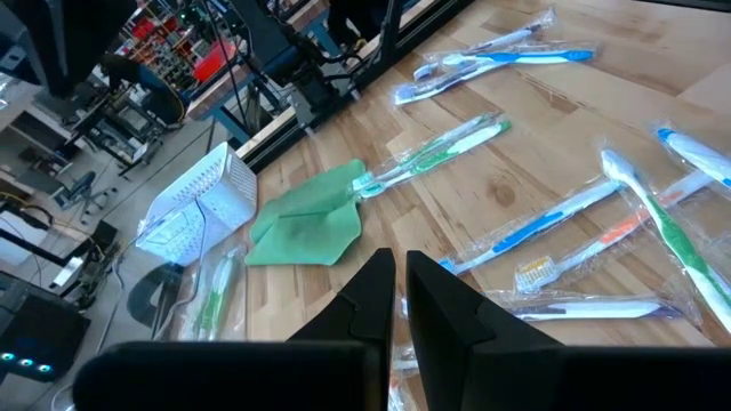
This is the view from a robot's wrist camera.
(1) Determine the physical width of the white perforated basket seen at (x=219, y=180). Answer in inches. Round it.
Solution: 8 inches.
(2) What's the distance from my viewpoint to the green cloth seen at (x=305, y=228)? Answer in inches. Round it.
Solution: 18 inches.
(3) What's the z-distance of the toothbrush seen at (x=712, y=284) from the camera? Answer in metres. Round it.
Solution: 0.21 metres.
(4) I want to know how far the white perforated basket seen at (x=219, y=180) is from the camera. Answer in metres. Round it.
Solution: 0.55 metres.
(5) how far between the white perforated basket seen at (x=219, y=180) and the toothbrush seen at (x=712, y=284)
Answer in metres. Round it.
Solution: 0.55 metres.
